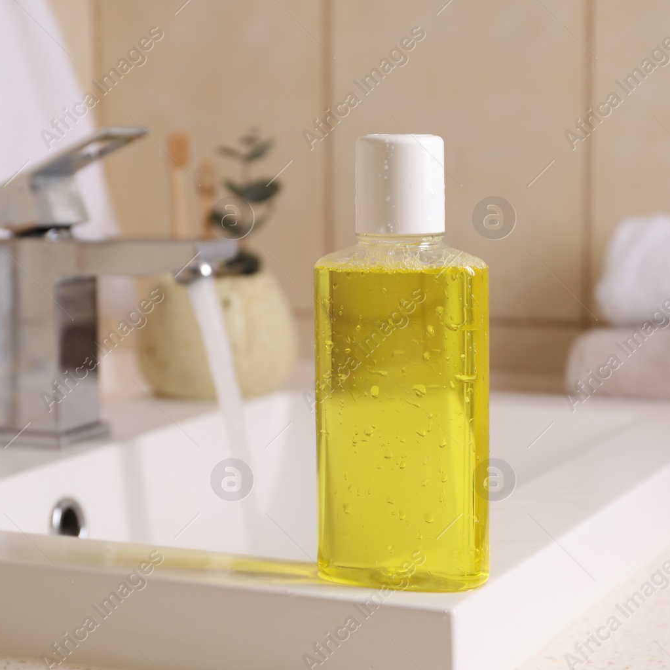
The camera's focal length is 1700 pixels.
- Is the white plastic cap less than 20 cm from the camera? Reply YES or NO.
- NO
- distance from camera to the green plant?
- 101.5 cm
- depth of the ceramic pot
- 96.5 cm
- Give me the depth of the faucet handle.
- 85.1 cm
